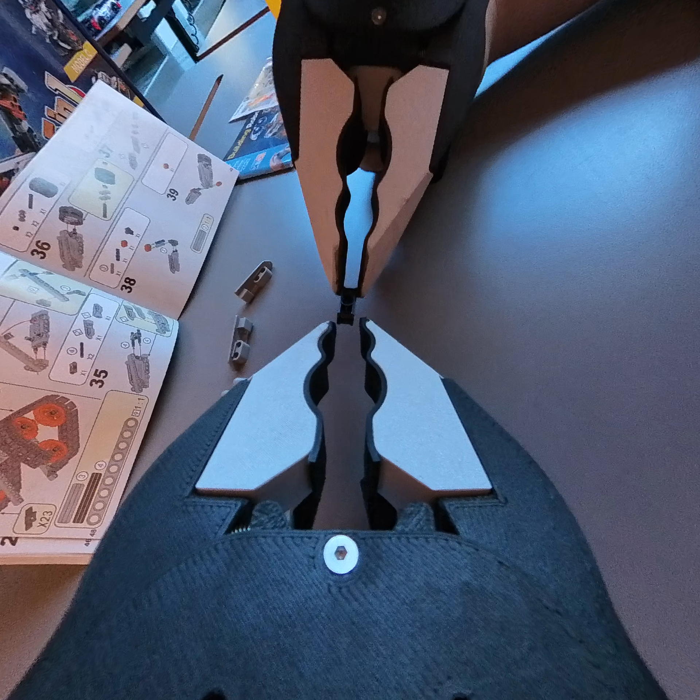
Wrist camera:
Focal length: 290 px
- Camera distance of the pin located at 346,310 (centimeters)?
- The depth of the pin located at 346,310 is 15 centimetres.
- Camera distance of the booklet located at 94,284 (centimeters)?
- The depth of the booklet located at 94,284 is 23 centimetres.
- Camera distance of the spot at 276,347 (centimeters)?
- The depth of the spot at 276,347 is 20 centimetres.
- Camera distance of the spot at 436,34 (centimeters)?
- The depth of the spot at 436,34 is 12 centimetres.
- Camera distance of the spot at 32,96 (centimeters)?
- The depth of the spot at 32,96 is 22 centimetres.
